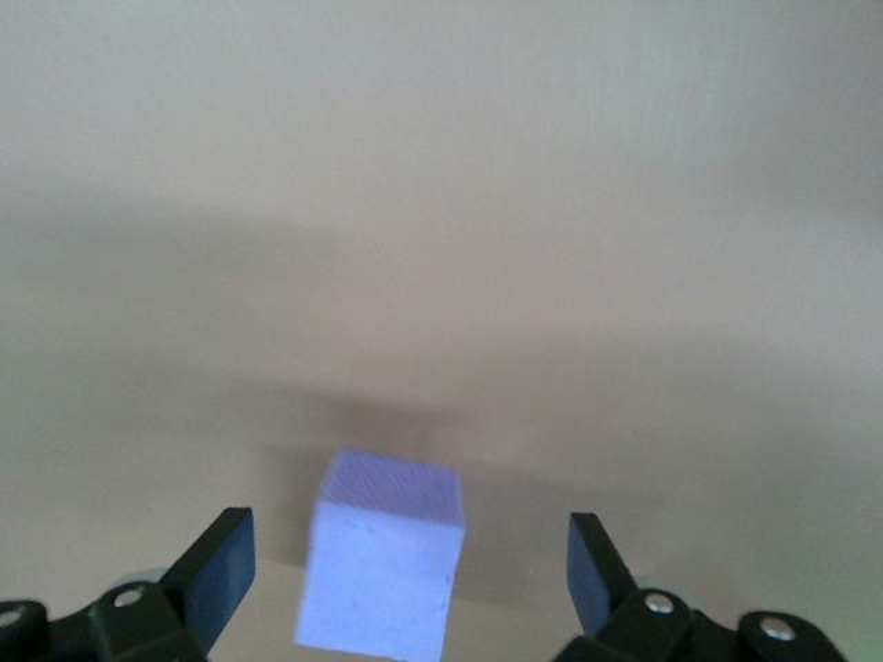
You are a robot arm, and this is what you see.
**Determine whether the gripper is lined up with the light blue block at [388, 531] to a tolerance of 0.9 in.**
yes

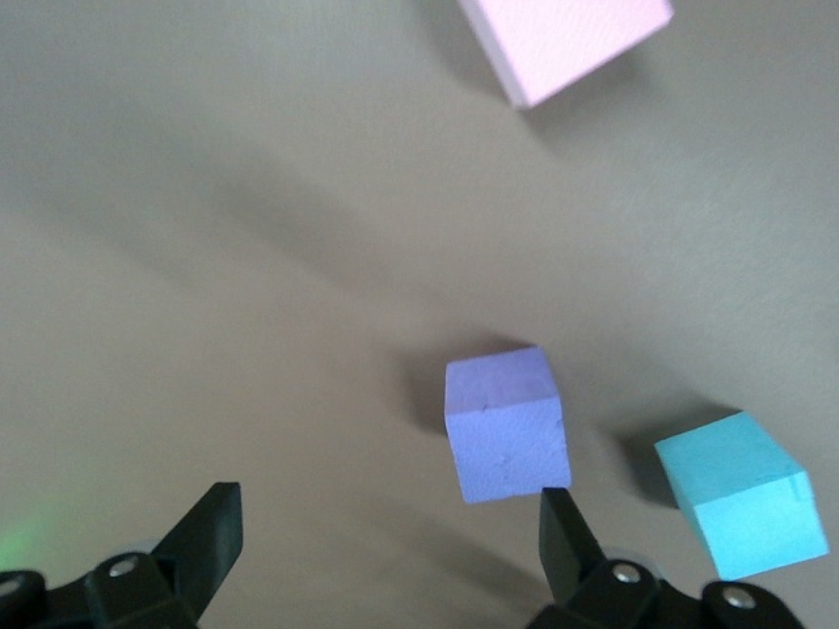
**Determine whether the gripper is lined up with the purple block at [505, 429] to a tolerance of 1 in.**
no

